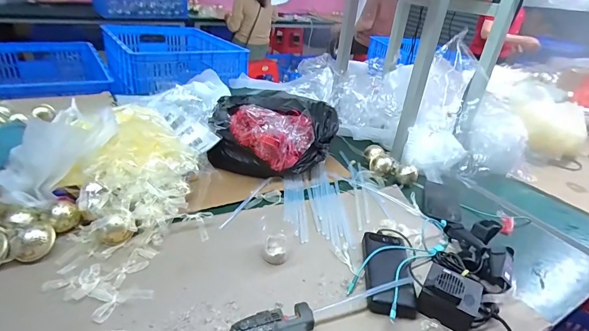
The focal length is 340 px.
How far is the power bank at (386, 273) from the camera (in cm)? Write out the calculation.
Edge pixels: (389, 235), (397, 317)
True size ≈ 13.7 cm
Apparent size = √((397 − 389)² + (317 − 235)²) = 82 px
Distance = focal length × true size / apparent size = 340 × 13.7 / 82 = 56.8 cm
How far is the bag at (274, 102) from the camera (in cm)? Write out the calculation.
Edge pixels: (209, 125), (339, 125)
True size ≈ 33.0 cm
Apparent size = 339 − 209 = 130 px
Distance = focal length × true size / apparent size = 340 × 33.0 / 130 = 86.3 cm
